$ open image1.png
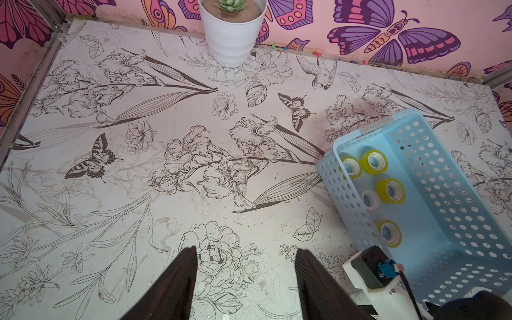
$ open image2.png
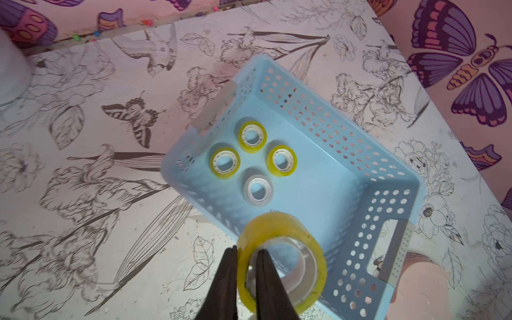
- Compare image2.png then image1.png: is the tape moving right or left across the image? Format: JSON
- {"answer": "right"}
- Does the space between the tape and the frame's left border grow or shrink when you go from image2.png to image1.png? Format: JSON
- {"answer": "grow"}
